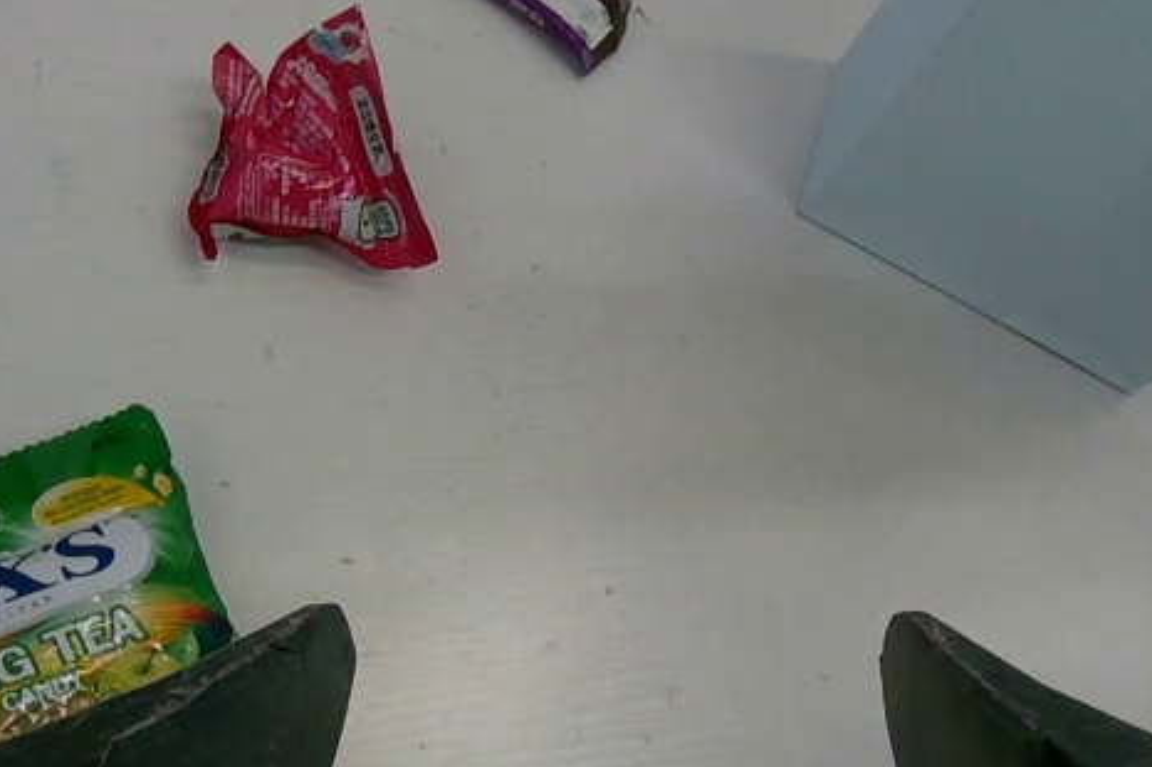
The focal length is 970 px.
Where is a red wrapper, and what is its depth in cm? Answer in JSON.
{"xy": [305, 164], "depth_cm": 33.7}
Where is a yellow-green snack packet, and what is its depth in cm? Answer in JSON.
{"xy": [40, 575], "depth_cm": 27.1}
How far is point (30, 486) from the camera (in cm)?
28.4
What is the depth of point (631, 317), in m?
0.410
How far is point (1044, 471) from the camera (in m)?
0.471
